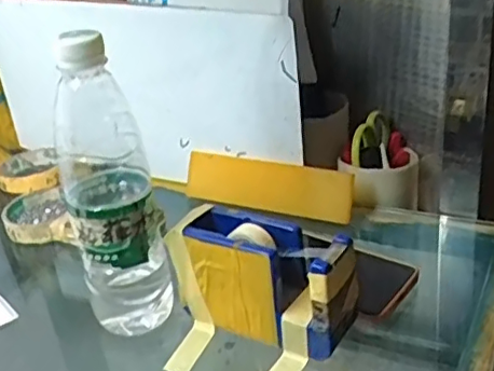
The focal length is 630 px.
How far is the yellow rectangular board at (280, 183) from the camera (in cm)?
64.0
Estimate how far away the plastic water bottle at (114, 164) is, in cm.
45.4
